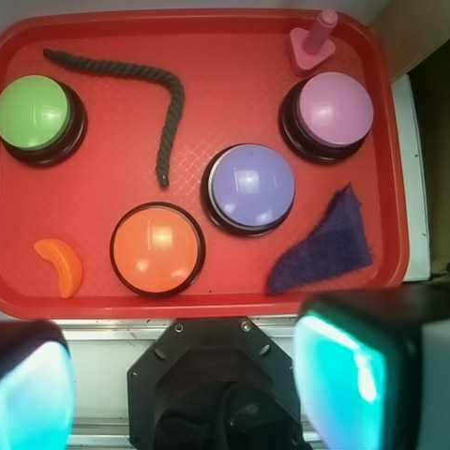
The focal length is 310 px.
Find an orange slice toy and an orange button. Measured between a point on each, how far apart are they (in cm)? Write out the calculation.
Orange slice toy: pixel (60, 264), depth: about 27.3 cm
Orange button: pixel (157, 247), depth: about 25.2 cm
Gap in the image plane: about 8.9 cm
Depth gap = 27.3 - 25.2 = 2.1 cm
Total distance = sqrt(gap in the image plane^2 + depth gap^2) = sqrt(8.9^2 + 2.1^2) = 9.1 cm
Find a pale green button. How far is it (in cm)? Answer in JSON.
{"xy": [34, 112], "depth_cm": 27.0}
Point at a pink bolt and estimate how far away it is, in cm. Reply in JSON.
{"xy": [317, 38], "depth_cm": 26.3}
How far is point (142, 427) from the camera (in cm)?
25.7
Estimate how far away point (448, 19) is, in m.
0.202
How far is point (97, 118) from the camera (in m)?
0.302
